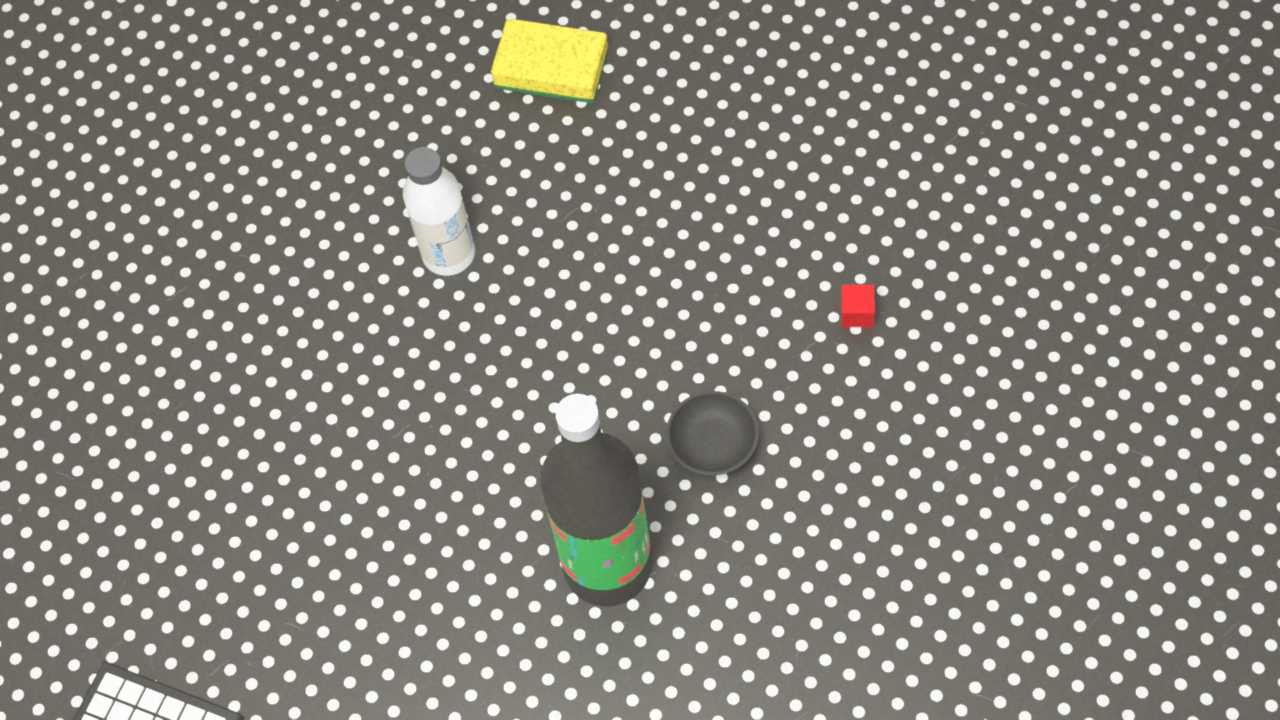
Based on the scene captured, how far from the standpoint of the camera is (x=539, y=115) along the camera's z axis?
6.475ft

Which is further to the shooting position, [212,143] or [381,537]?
[212,143]

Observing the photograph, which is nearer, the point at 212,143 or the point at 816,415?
the point at 816,415

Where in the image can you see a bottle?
[596, 508]

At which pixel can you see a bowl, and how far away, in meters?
[712, 433], 1.812 meters

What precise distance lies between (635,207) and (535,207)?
0.303 ft

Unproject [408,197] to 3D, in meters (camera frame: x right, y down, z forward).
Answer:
(-0.199, -0.140, 1.804)

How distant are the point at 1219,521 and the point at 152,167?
1019mm

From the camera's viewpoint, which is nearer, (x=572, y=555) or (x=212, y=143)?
(x=572, y=555)

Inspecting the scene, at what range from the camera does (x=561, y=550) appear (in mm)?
1675

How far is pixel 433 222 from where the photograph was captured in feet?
5.962

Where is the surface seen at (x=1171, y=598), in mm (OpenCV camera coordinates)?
(437, 196, 1726)

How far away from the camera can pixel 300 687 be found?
1.736 m

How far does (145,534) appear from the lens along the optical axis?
1806 mm

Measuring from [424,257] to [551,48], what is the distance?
0.802 feet

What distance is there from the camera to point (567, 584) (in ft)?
5.778

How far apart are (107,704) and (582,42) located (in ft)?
2.431

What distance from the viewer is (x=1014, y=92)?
1.954 m

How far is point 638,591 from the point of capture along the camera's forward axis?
5.743 feet
